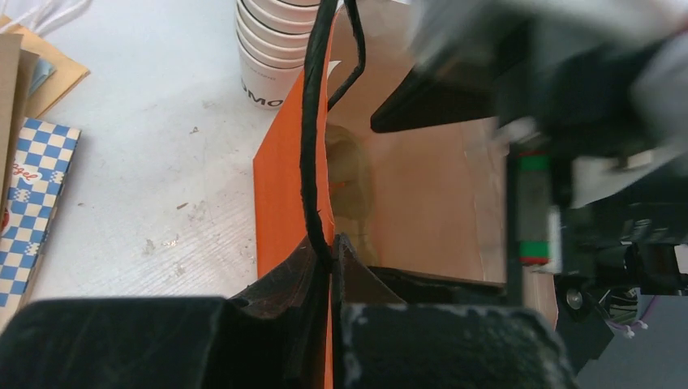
Input: depth from camera for the spot at (240, 203)
A. 13.4 cm B. 19.4 cm C. 28.3 cm D. 41.2 cm
Output: D.
Input: What is the distance between the camera and the spot at (561, 233)?
A. 9.1 cm B. 15.6 cm C. 5.3 cm
Output: A.
Input: Distance of the spot at (137, 255) from the lens?
A. 20.2 cm B. 66.4 cm C. 36.7 cm
Output: C.
Input: Can you tell how far the spot at (139, 215) is from the camera?
A. 37.6 cm B. 22.4 cm
Output: A.
Input: Estimate the camera's range to the spot at (150, 44).
A. 42.3 cm B. 28.2 cm
Output: A.
Input: Which one is closer up, the spot at (494, 166) or the spot at (96, 274)?
A. the spot at (96, 274) B. the spot at (494, 166)
Output: B.
Input: From the spot at (561, 233), how far is the spot at (137, 255)?
A. 18.3 cm B. 39.1 cm
Output: B.
Input: Estimate, in the real 3D scene, the distance from the spot at (139, 215) to the spot at (96, 274).
A. 7.1 cm B. 4.1 cm C. 12.0 cm
Output: A.
